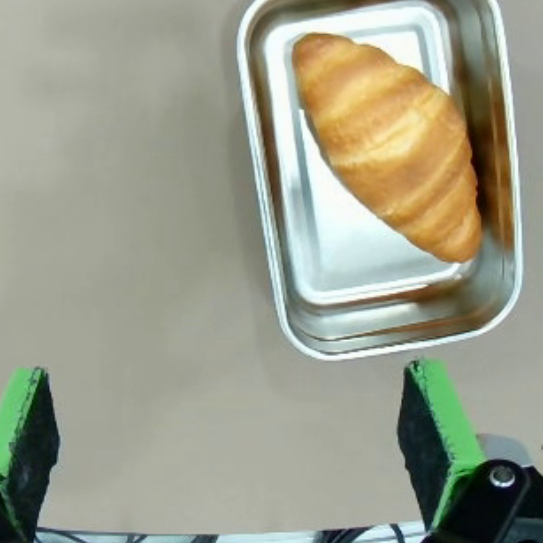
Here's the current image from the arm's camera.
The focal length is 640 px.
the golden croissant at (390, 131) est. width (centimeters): 6.6
